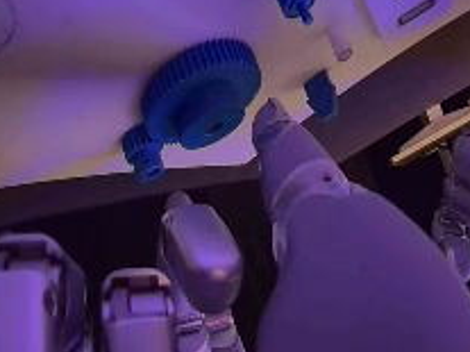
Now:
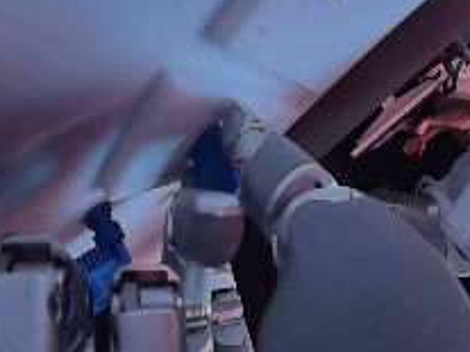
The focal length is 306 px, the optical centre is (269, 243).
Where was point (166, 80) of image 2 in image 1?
out of view
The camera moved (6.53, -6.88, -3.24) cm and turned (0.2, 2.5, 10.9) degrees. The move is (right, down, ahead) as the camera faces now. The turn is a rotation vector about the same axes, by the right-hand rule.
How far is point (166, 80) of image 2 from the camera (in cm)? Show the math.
Same point in image 1: out of view, so can't triangulate
Depth by eye ≈ 8.7 cm
